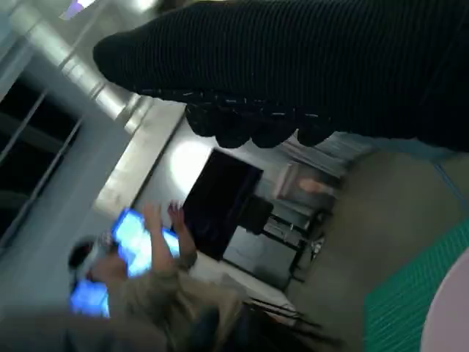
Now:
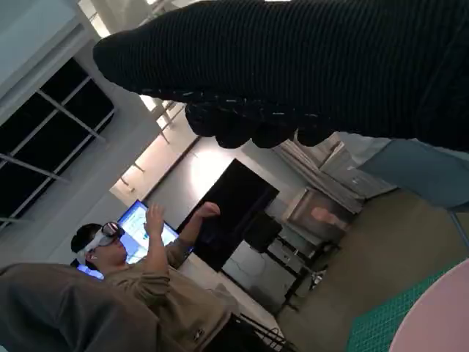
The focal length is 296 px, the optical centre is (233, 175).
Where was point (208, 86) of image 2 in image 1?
on the gripper
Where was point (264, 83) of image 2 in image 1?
on the gripper
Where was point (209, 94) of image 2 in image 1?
on the gripper
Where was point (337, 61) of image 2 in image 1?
on the gripper
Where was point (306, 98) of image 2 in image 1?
on the gripper
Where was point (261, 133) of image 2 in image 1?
on the gripper
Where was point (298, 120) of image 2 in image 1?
on the gripper
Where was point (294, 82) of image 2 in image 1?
on the gripper
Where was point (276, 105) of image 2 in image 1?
on the gripper
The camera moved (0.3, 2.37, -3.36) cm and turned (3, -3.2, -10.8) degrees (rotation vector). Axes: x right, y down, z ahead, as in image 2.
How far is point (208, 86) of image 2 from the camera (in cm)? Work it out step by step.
Same point in image 1: it moves with the camera, so can't triangulate
Depth by eye ~ 7.2 cm
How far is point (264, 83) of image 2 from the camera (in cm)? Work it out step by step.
Same point in image 1: it moves with the camera, so can't triangulate
Depth by eye ~ 6.5 cm
